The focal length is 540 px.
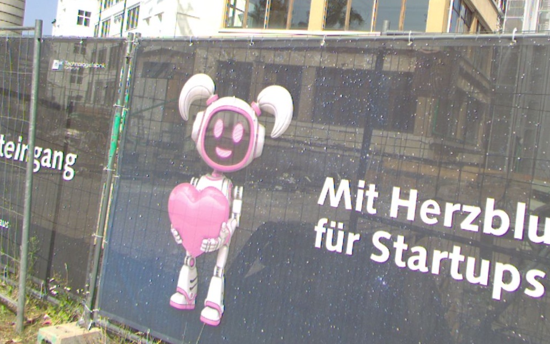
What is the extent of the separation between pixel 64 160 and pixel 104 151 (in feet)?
1.45

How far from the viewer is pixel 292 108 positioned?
2.85m

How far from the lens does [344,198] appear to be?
8.73 ft

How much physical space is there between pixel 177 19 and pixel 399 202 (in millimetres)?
39573

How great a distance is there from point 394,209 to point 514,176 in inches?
21.6

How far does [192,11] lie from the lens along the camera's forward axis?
40.1m

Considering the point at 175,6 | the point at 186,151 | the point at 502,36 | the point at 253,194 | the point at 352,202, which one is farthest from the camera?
the point at 175,6

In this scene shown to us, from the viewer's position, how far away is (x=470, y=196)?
2.30 metres

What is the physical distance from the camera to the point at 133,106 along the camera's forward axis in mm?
3557

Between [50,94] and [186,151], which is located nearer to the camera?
[186,151]

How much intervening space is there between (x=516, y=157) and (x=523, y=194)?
6.1 inches

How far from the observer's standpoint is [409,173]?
97.0 inches

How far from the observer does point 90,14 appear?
79.1 metres

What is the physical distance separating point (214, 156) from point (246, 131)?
247mm

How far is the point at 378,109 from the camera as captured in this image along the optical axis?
8.45 feet

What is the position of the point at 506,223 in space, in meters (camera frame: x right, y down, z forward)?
(0.96, 0.21, 2.18)

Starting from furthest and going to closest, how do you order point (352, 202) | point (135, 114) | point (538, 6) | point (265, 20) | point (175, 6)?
point (175, 6), point (265, 20), point (135, 114), point (352, 202), point (538, 6)

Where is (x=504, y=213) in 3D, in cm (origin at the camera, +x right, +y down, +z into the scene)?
(95, 17, 218)

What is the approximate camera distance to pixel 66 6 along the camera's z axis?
7733 centimetres

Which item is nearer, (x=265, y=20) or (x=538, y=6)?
(x=538, y=6)

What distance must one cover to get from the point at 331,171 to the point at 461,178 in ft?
2.13

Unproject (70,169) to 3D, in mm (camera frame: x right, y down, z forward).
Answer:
(-1422, -22, 3871)

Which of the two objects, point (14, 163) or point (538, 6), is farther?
point (14, 163)
